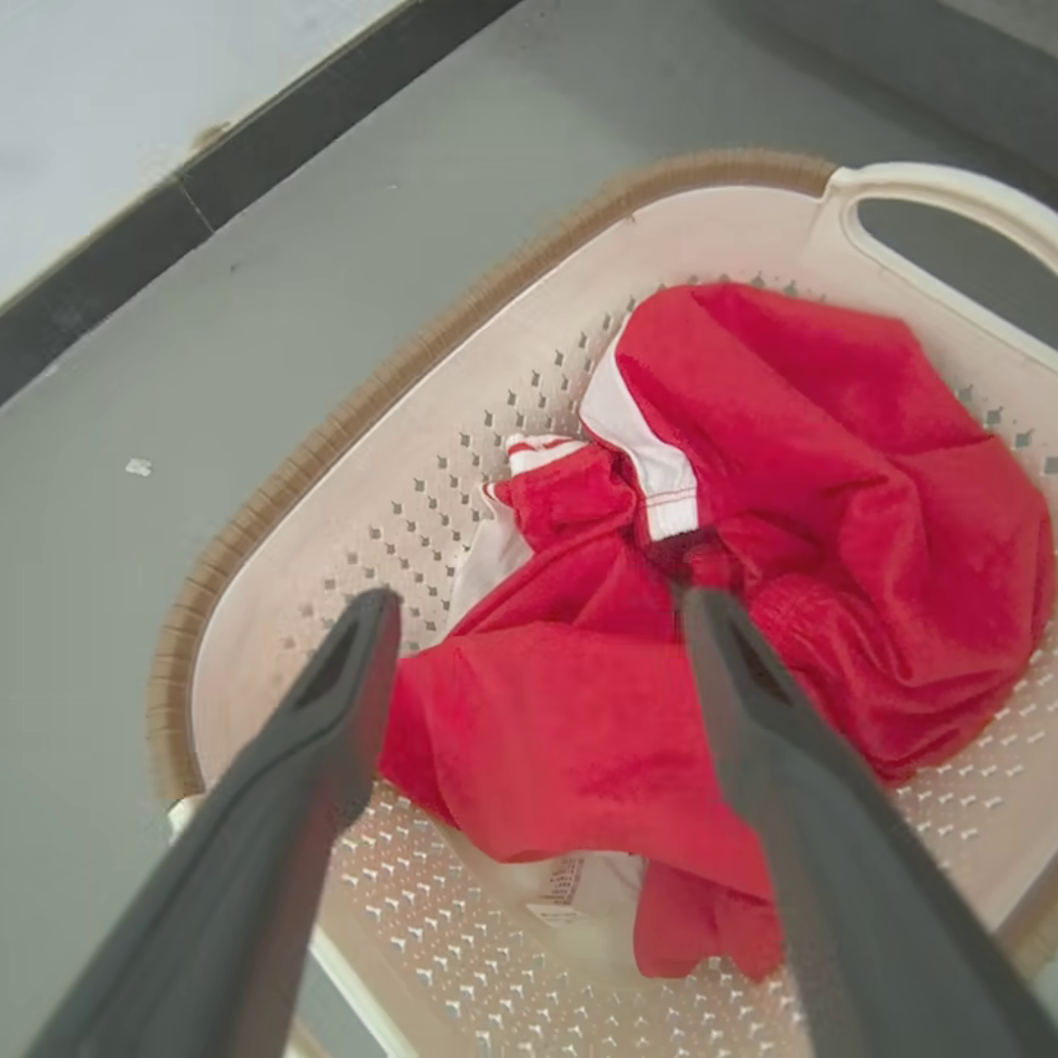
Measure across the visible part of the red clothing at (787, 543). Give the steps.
Actual span ≈ 21.4 cm
Endpoints: (531, 858), (931, 369)
Apparent span = √((931 - 531)² + (858 - 369)²) = 632 px
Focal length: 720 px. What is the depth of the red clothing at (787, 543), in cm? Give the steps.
Depth = focal length · actual span / apparent span = 720 · 21.4 / 632 = 24.4 cm
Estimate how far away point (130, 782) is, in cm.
34.1
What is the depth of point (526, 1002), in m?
0.24
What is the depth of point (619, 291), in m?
0.27
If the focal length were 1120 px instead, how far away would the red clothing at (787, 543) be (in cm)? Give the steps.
Depth = focal length · actual span / apparent span = 1120 · 21.4 / 632 = 37.9 cm
